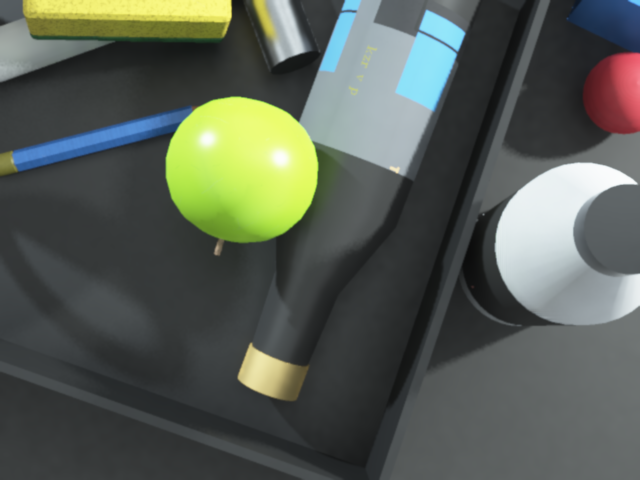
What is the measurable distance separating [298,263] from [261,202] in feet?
0.20

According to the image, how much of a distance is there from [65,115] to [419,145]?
0.18 metres

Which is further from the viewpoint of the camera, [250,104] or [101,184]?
[101,184]

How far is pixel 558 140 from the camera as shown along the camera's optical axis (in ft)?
1.54

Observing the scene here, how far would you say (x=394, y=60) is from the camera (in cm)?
40.1

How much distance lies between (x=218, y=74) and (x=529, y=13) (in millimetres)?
157

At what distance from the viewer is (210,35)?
44.2 centimetres

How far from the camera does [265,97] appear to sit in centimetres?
46.9

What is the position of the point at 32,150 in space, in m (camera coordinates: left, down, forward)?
(0.142, -0.044, 0.456)

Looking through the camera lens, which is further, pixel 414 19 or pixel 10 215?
pixel 10 215

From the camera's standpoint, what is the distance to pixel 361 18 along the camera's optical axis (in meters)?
0.41

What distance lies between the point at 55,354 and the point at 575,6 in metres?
0.31

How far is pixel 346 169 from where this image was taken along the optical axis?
0.40 meters

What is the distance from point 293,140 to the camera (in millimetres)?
370

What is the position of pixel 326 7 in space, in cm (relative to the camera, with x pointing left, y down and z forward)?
(-0.3, -12.0, 47.4)

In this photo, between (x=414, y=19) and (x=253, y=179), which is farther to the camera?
(x=414, y=19)

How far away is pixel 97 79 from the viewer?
1.540ft

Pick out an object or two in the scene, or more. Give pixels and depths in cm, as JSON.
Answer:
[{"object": "pencil", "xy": [93, 141], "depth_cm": 45.6}]
